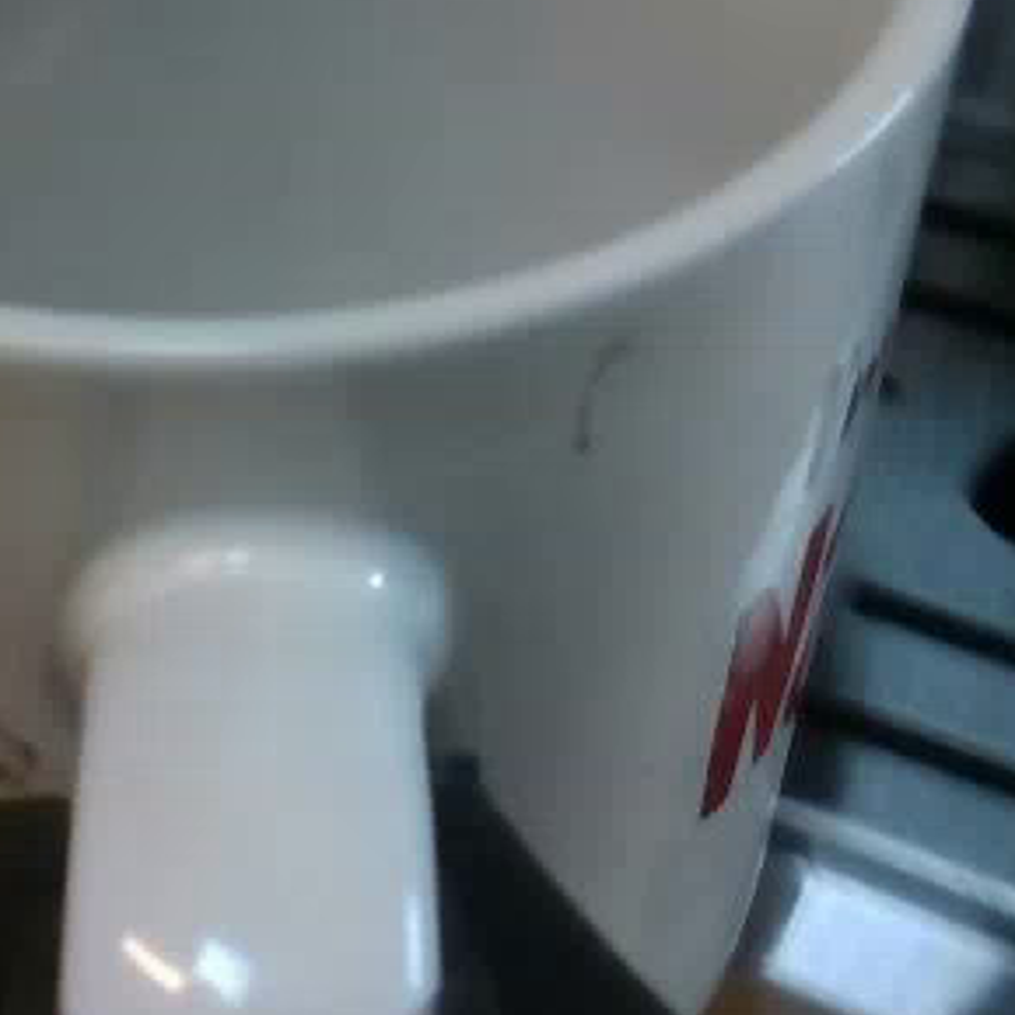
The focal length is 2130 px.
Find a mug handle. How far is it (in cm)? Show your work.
Position in the image: (253, 848)
Edge pixels: (73, 885), (437, 890)
Size in the image = sqrt((437 - 73)^2 + (890 - 885)^2) = 364 px
Actual size: about 1.6 cm
Distance from the camera = focal length * actual size / size in the image = 2130 * 1.6 / 364 = 9.4 cm
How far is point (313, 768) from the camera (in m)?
0.095
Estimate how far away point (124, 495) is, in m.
0.107
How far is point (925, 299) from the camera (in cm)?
27.4
